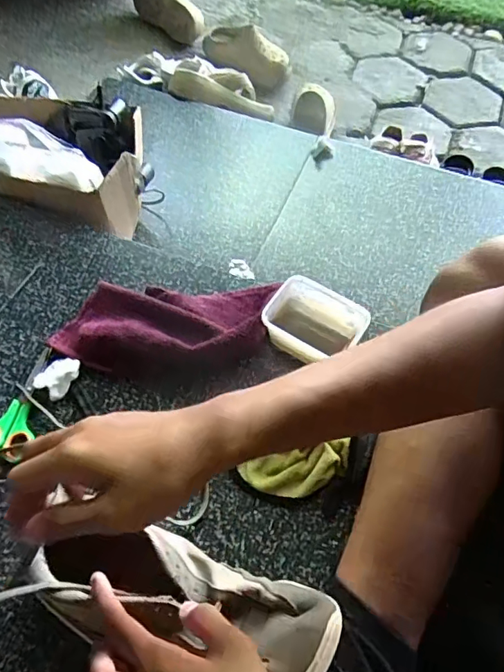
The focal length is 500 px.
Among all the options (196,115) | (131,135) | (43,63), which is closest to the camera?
(131,135)

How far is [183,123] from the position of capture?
41.08 inches

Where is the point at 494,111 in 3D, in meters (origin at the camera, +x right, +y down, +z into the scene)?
(0.644, -0.596, 1.325)

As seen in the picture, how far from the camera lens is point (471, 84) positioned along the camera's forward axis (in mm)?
1371

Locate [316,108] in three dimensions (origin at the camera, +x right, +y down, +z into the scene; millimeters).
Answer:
(149, -525, 1150)

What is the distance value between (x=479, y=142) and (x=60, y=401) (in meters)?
1.187

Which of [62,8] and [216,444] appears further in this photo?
[62,8]

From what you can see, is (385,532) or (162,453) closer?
(162,453)

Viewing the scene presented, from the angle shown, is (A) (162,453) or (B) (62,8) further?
(B) (62,8)

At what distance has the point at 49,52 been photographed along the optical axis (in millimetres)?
1348

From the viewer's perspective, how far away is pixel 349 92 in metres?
1.333

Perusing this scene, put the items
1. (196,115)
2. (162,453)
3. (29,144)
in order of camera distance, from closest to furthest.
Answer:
(162,453)
(29,144)
(196,115)

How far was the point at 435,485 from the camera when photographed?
0.412 meters

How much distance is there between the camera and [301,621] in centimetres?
38.0

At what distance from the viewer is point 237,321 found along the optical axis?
0.611 meters

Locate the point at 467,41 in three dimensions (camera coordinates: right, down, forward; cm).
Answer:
(63.2, -86.5, 146.0)

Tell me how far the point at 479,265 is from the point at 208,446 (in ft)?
1.115

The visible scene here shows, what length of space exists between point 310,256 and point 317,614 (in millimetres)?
609

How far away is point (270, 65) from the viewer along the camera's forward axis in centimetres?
127.4

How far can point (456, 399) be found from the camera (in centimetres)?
36.3

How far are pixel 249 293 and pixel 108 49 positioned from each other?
1.115m

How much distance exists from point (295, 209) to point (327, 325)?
0.390 meters

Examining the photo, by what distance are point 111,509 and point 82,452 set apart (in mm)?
39
